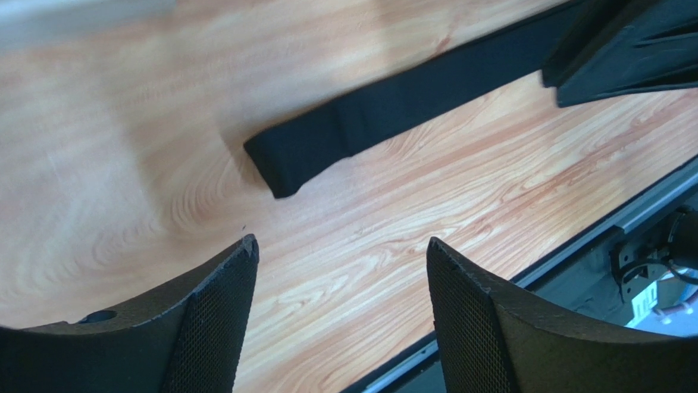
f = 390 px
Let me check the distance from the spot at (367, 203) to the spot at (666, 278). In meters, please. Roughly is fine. around 0.41 meters
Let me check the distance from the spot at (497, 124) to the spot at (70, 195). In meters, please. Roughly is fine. around 0.28 meters
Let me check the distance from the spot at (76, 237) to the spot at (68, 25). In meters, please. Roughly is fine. around 0.10 meters
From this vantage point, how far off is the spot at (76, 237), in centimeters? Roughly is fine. around 19 centimeters
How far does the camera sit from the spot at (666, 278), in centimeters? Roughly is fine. around 45 centimeters
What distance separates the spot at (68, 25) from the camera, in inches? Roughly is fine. around 6 inches
